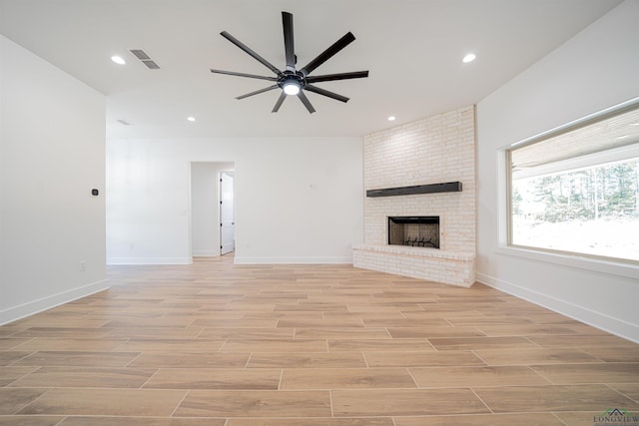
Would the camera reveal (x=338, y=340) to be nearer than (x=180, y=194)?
Yes

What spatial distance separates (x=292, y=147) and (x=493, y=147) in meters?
3.83

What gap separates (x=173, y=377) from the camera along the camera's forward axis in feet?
4.97

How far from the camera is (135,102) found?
12.0 ft

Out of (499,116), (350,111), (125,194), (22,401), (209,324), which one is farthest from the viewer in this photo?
(125,194)

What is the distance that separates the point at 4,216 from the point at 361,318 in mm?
3810

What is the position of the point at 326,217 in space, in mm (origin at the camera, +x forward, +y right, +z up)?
(5375, 175, -117)

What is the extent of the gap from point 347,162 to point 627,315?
4.44m

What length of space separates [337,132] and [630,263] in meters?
4.43

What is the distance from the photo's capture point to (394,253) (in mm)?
4324

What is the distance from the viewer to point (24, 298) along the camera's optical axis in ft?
8.11

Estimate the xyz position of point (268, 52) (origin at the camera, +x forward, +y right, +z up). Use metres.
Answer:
(2.53, -0.57, 1.77)

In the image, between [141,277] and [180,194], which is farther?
[180,194]

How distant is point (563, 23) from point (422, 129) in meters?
2.25

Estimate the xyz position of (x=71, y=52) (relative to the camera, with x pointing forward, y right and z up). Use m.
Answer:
(2.57, -2.77, 1.80)

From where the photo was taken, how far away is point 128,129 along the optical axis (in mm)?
4762

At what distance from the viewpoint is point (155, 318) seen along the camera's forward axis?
2.39 m

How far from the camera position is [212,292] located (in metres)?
3.23

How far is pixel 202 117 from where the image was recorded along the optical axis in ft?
13.9

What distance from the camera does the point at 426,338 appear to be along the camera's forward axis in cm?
197

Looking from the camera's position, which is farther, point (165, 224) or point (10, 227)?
point (165, 224)

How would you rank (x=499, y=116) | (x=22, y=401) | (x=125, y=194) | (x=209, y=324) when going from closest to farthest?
(x=22, y=401), (x=209, y=324), (x=499, y=116), (x=125, y=194)

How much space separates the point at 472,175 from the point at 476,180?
0.35 feet
